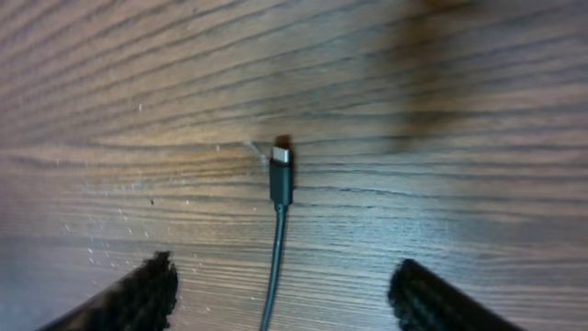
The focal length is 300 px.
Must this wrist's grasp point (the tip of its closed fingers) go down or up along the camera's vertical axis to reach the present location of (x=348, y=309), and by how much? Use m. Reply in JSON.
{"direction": "down", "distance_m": 0.050}

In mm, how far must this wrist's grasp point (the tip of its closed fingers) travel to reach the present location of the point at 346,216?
57

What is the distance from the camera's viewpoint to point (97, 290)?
24.2 centimetres

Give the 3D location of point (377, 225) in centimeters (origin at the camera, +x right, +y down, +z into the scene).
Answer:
(4.1, 2.9, 14.2)

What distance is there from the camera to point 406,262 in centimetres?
8.9

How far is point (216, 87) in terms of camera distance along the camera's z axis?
0.13 metres

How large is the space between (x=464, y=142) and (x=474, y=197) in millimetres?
26

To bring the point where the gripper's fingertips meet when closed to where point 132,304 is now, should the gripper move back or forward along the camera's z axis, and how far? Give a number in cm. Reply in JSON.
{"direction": "back", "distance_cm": 2.8}

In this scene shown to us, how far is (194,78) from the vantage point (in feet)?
0.44

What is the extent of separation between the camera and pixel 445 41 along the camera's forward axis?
10.1 centimetres

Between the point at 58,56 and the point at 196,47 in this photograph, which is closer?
the point at 196,47

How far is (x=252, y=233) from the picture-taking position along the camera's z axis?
167 mm

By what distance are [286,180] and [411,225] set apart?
61 millimetres

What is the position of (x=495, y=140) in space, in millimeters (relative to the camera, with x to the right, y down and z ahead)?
(77, -9, 111)

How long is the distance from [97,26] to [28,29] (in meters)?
0.04

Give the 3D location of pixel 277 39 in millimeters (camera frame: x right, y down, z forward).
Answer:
(-5, -49, 116)

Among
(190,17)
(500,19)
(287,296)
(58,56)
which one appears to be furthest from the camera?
(287,296)

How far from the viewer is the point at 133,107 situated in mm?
149

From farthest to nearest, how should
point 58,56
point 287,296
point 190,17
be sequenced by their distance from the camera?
point 287,296, point 58,56, point 190,17

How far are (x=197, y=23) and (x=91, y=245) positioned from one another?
18.5 cm

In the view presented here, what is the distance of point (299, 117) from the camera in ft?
0.42

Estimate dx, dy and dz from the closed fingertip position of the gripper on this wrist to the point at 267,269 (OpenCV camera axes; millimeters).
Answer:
(-14, 27, 81)

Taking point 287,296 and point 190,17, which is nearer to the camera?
point 190,17

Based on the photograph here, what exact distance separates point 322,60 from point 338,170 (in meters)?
0.05

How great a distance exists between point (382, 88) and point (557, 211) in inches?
3.35

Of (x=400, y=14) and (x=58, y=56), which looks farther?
(x=58, y=56)

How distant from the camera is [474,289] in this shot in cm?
14.4
